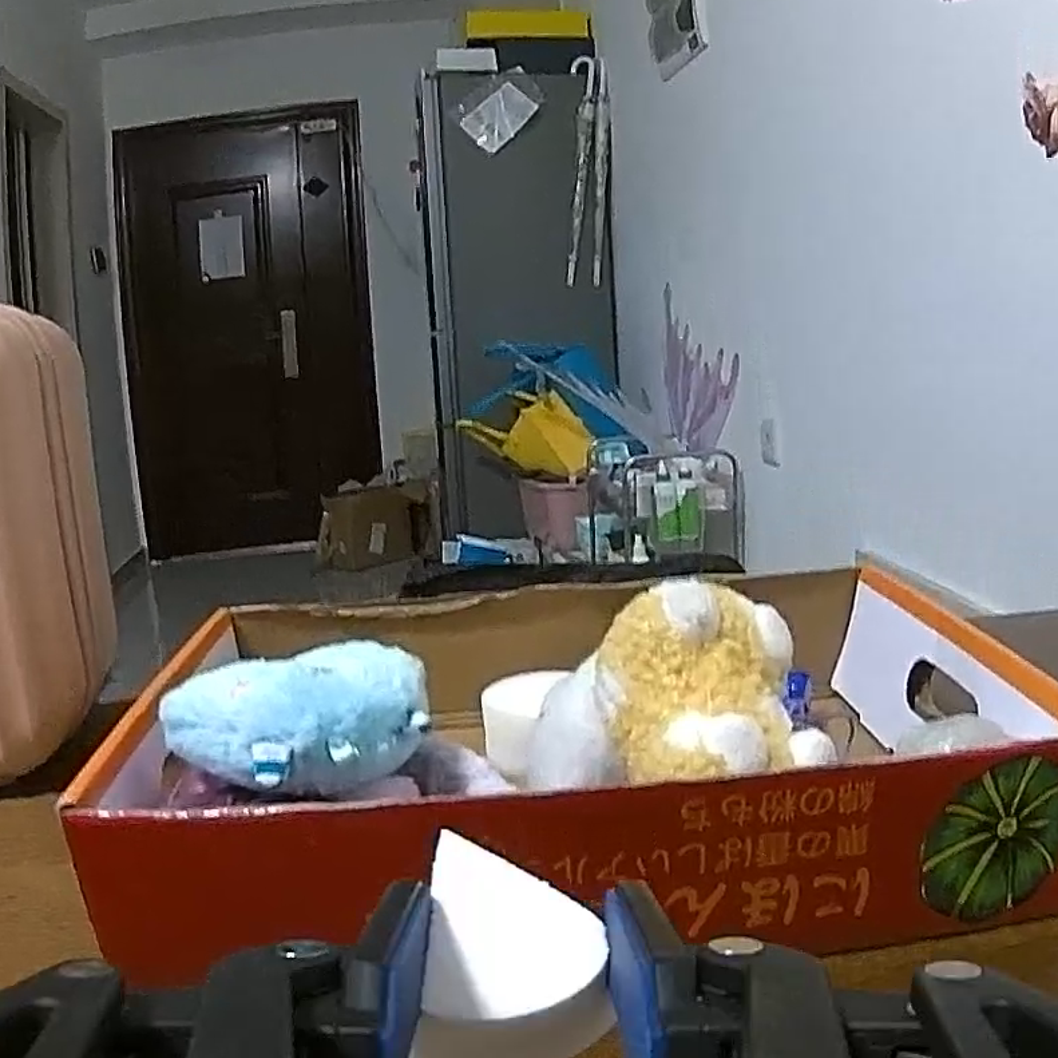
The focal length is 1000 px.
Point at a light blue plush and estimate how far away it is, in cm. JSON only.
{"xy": [323, 722], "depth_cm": 29.4}
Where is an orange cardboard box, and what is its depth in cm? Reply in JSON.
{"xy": [872, 850], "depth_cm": 28.5}
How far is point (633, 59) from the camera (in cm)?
235.5
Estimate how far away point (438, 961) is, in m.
0.145
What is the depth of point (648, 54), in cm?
222.6
